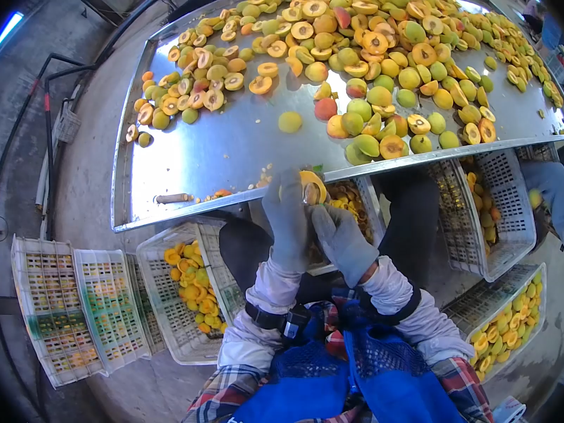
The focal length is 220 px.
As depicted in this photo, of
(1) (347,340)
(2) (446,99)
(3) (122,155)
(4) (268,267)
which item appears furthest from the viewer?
(3) (122,155)

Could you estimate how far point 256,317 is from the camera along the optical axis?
1.025 ft

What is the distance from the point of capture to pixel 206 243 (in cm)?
70.8

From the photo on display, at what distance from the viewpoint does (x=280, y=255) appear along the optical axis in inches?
11.61

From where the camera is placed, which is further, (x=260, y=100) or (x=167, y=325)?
(x=167, y=325)

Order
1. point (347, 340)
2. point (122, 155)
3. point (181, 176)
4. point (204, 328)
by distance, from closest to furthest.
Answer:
point (347, 340) → point (181, 176) → point (122, 155) → point (204, 328)

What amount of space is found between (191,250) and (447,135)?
100.3 centimetres

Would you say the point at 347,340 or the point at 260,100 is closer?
the point at 347,340

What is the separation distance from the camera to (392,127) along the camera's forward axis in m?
0.399

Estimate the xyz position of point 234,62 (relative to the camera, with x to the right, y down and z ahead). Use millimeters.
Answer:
(-146, -454, 536)

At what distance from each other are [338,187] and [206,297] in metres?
0.712

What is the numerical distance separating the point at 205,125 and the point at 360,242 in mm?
537

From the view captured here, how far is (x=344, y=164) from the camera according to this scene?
0.470 metres

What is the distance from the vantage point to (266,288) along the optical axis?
11.83 inches

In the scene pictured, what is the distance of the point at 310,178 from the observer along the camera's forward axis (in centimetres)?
28.6

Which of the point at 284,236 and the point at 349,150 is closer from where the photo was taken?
the point at 284,236

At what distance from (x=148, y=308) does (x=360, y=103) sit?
3.672 feet

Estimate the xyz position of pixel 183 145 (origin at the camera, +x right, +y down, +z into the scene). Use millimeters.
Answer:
(-301, -199, 591)

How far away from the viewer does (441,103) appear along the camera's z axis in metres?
0.402

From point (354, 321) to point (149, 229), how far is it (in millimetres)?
1113

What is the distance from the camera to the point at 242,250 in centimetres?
51.8

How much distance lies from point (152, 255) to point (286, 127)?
0.776 meters

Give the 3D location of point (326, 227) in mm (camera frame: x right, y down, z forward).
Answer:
(57, 21, 277)
